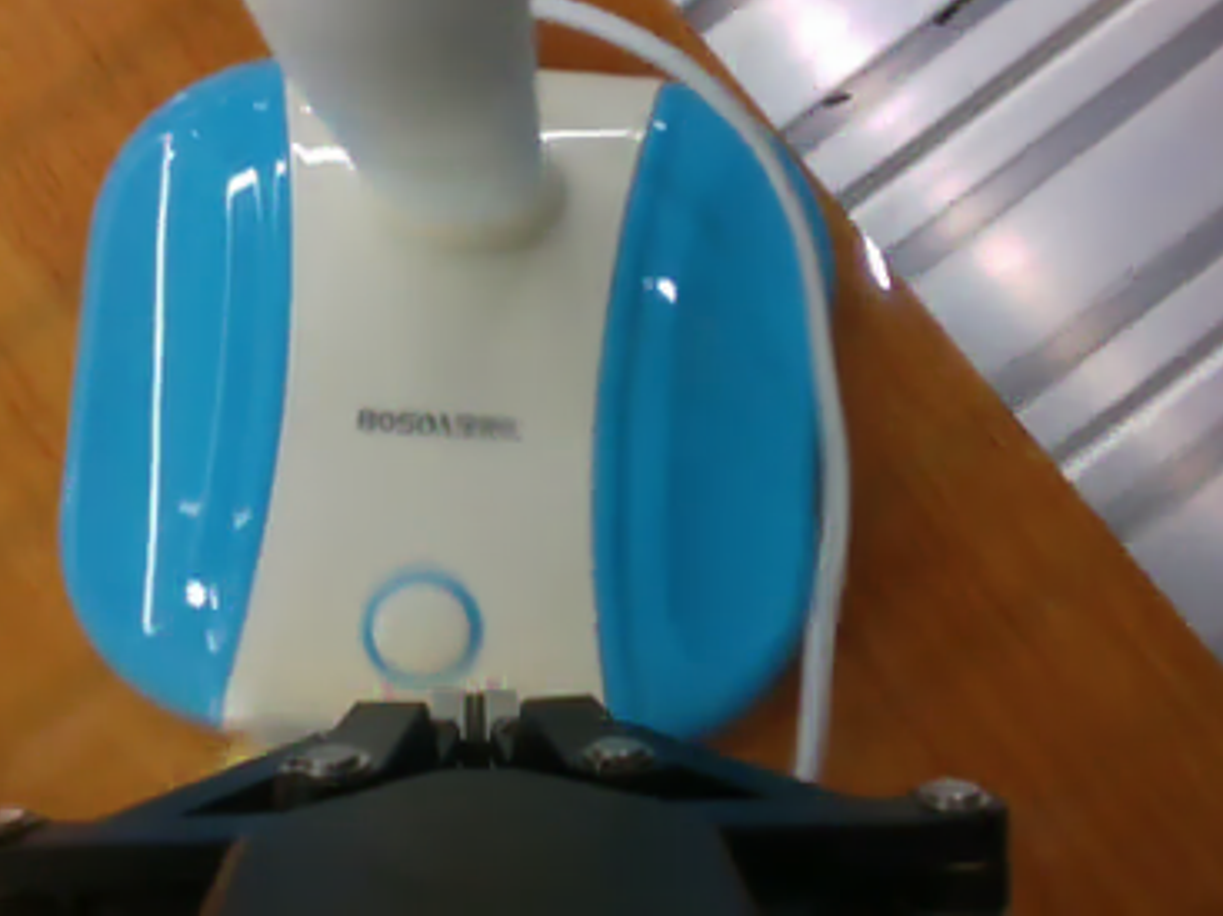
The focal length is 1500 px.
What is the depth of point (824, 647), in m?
0.340
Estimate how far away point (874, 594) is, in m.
0.355
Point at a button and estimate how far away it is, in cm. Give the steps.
Position in the image: (421, 614)
Opposite edges: (364, 629), (478, 629)
Size in the image = 478 − 364 = 114 px
Actual size ≈ 2.5 cm
Distance = focal length × actual size / size in the image = 1500 × 2.5 / 114 = 32.9 cm
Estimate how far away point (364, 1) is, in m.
0.177
